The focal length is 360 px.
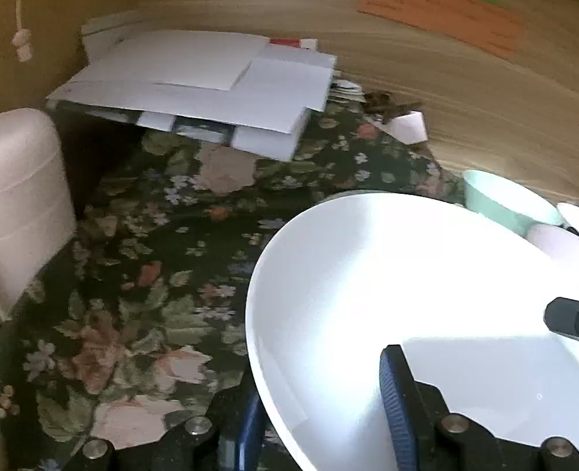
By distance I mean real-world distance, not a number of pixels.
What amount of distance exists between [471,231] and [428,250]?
0.110 feet

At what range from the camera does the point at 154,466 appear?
5.9 cm

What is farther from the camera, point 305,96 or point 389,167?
point 389,167

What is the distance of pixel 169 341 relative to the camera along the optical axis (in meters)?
0.212

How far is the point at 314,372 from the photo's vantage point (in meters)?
0.114

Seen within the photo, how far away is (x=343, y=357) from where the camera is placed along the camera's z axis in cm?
12.4

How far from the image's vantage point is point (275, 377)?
9.9 cm

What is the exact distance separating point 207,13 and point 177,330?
1.136 feet

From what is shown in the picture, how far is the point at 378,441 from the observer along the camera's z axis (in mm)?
99

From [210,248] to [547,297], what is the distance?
0.803 ft

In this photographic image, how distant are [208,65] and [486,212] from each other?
12.81 inches

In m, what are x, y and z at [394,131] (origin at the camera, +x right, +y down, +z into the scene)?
(0.109, -0.113, 0.354)

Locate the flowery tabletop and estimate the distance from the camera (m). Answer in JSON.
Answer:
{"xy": [126, 311], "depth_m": 0.231}

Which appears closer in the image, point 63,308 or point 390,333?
point 390,333

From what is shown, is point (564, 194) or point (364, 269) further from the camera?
point (564, 194)

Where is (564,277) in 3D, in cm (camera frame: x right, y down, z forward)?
(16.1, 2.2, 16.1)

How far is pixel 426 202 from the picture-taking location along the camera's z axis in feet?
0.603

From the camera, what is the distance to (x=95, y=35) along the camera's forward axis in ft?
0.869
